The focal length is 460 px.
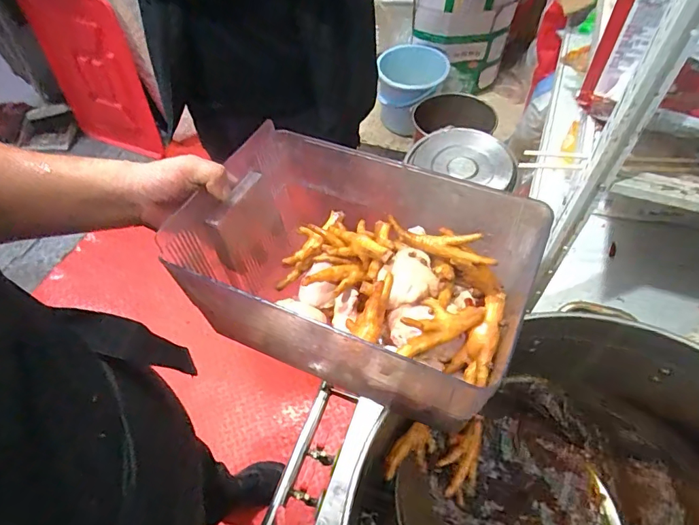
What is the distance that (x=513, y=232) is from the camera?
0.48 m

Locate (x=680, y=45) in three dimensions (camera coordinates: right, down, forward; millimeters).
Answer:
(273, -179, 377)

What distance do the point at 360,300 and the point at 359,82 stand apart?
0.52 meters

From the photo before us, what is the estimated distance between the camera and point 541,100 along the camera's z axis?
1636 millimetres

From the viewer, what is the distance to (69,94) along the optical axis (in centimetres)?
181.8

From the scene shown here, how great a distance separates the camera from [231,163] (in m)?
0.49

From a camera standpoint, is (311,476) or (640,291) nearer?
(640,291)

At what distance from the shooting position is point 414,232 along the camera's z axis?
20.05 inches

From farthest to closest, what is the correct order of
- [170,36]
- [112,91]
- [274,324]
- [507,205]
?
[112,91], [170,36], [507,205], [274,324]

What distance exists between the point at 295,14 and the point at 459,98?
114.0 cm

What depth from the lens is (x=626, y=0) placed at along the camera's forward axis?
0.52 meters

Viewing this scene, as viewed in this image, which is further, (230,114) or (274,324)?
(230,114)

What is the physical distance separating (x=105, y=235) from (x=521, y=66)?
6.097 ft

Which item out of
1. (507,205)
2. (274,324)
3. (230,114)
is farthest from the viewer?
(230,114)

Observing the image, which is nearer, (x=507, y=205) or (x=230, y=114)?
(x=507, y=205)

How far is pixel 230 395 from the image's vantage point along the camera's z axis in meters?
1.43

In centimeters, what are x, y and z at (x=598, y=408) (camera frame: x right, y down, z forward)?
(35.7, 21.0, 65.8)

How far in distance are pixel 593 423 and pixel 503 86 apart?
204.7cm

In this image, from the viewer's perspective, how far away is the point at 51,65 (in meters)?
1.71

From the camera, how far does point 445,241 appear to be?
492 mm

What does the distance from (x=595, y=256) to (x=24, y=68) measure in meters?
2.05

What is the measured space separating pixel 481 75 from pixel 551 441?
75.01 inches

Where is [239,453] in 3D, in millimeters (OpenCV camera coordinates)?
(-320, 558, 1335)
